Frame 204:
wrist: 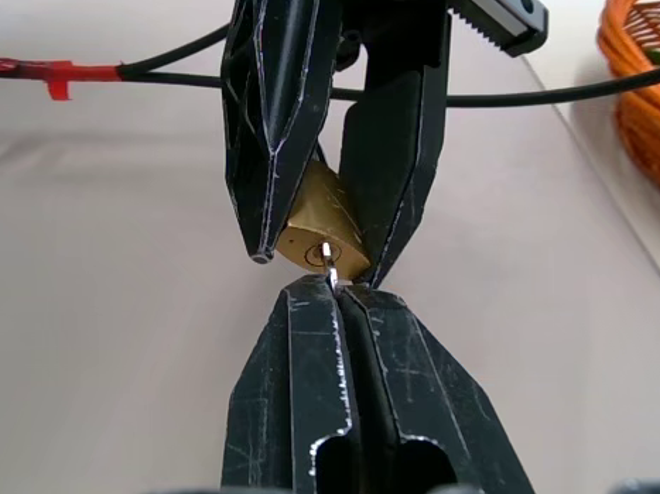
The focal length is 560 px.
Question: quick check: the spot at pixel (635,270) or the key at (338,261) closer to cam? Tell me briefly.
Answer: Closer: the key at (338,261)

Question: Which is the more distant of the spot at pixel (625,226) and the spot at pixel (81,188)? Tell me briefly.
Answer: Farther: the spot at pixel (625,226)

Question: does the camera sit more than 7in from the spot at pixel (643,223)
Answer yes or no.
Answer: Yes.

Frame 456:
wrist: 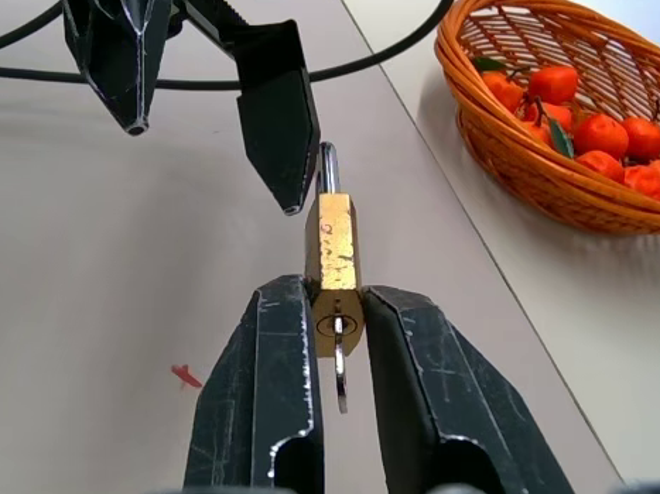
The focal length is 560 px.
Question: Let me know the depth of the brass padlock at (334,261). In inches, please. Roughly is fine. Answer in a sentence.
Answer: The depth is 4in.

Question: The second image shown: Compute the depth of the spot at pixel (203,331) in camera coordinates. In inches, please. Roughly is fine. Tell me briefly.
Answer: Depth: 10in.

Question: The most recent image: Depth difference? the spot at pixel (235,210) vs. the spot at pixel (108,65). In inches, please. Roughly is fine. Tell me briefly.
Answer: 8in.

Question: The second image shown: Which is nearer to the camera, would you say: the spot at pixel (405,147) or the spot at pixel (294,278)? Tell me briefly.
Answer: The spot at pixel (294,278), it seems.

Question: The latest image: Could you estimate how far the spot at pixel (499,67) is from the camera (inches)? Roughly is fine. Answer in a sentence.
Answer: It's 18in away.

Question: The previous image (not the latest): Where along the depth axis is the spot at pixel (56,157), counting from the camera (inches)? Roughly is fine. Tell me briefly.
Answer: Somewhere near 10in.

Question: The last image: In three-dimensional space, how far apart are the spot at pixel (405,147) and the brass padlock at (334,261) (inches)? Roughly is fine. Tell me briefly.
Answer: Best guess: 13in.

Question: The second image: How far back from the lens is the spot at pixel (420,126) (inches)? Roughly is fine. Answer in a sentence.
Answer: The camera is 17in from the spot at pixel (420,126).

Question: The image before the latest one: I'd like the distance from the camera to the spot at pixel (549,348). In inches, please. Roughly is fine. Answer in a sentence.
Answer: I'd estimate 11in.

